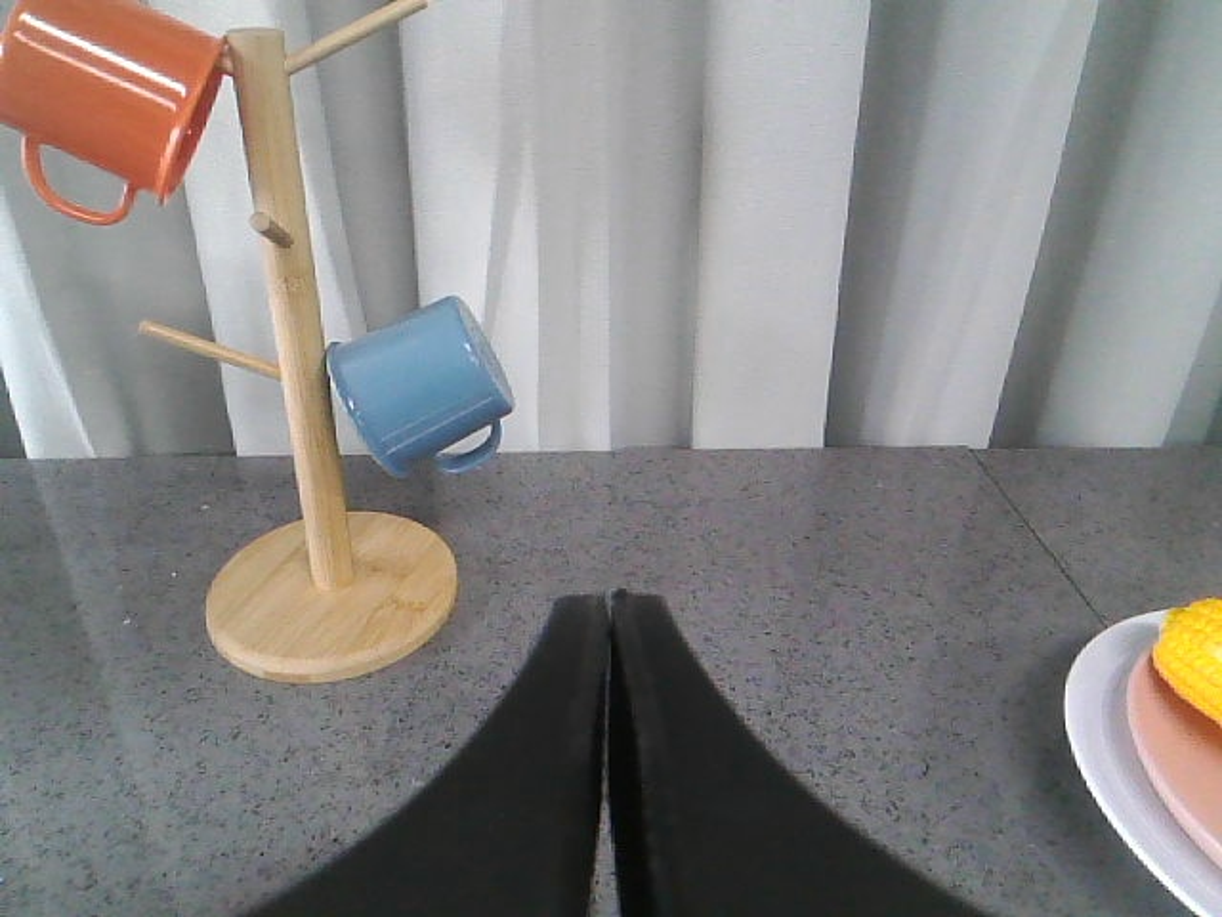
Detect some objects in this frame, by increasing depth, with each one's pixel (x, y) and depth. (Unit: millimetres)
- orange mug: [128, 88], 358 mm
- pink plate: [1179, 747], 404 mm
- yellow corn: [1188, 650], 409 mm
- white plate: [1096, 711], 417 mm
- blue mug: [413, 386], 444 mm
- wooden mug rack: [335, 593], 513 mm
- white curtain: [667, 222], 604 mm

